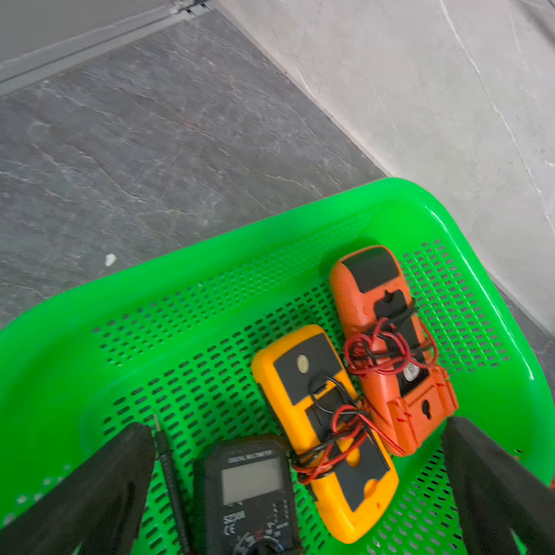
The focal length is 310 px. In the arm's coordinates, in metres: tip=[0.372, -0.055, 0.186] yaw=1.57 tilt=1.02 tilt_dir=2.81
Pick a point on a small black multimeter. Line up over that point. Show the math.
Small black multimeter: pixel (245, 503)
Going straight down, the gripper lands at: (193, 436)
Error right in the image ≈ 0.029 m
Error up in the image ≈ -0.035 m
Image right, in the arm's axes = (cos(yaw), sin(yaw)) = (cos(1.57), sin(1.57)) = (0.001, 1.000)
Image up, in the arm's axes = (-sin(yaw), cos(yaw)) = (-1.000, 0.001)
Move = error right × image right + error up × image up = 0.029 × (0.001, 1.000) + (-0.035) × (-1.000, 0.001) = (0.035, 0.029) m
Goal = tip + move = (0.372, -0.055) + (0.035, 0.029) = (0.407, -0.026) m
Distance to move = √(0.035² + 0.029²) = 0.045 m
Lined up before moving (within 0.02 m)? 0.045 ≥ 0.02, so no
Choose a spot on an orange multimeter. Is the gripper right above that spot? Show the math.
Orange multimeter: pixel (300, 374)
Going straight down, the gripper lands at: (193, 436)
Error right in the image ≈ 0.068 m
Error up in the image ≈ 0.039 m
Image right, in the arm's axes = (cos(yaw), sin(yaw)) = (cos(1.57), sin(1.57)) = (0.001, 1.000)
Image up, in the arm's axes = (-sin(yaw), cos(yaw)) = (-1.000, 0.001)
Move = error right × image right + error up × image up = 0.068 × (0.001, 1.000) + 0.039 × (-1.000, 0.001) = (-0.039, 0.068) m
Goal = tip + move = (0.372, -0.055) + (-0.039, 0.068) = (0.333, 0.013) m
Distance to move = √((-0.039)² + 0.068²) = 0.078 m
Lined up (within 0.02 m)? 0.078 ≥ 0.02, so no
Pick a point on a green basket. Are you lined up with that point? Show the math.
Green basket: pixel (146, 342)
Going straight down, the gripper lands at: (193, 436)
Error right in the image ≈ -0.044 m
Error up in the image ≈ 0.054 m
Image right, in the arm's axes = (cos(yaw), sin(yaw)) = (cos(1.57), sin(1.57)) = (0.001, 1.000)
Image up, in the arm's axes = (-sin(yaw), cos(yaw)) = (-1.000, 0.001)
Move = error right × image right + error up × image up = -0.044 × (0.001, 1.000) + 0.054 × (-1.000, 0.001) = (-0.054, -0.044) m
Goal = tip + move = (0.372, -0.055) + (-0.054, -0.044) = (0.318, -0.099) m
Distance to move = √((-0.054)² + (-0.044)²) = 0.070 m
Lined up (within 0.02 m)? 0.070 ≥ 0.02, so no
